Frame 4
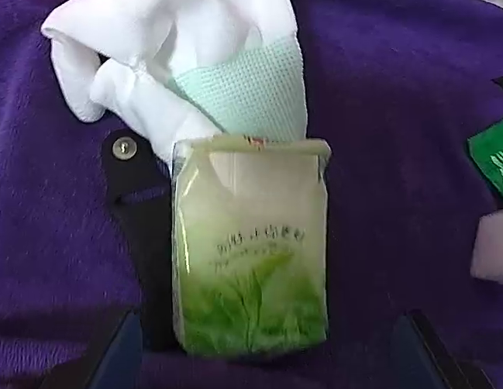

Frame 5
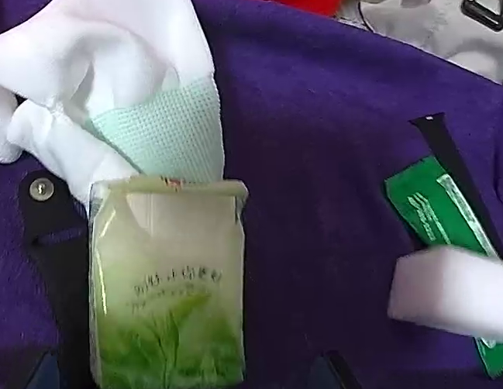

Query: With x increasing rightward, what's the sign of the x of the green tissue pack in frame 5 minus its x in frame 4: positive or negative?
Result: negative
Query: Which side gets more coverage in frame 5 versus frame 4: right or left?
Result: right
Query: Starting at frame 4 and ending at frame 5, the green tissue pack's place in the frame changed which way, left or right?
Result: left
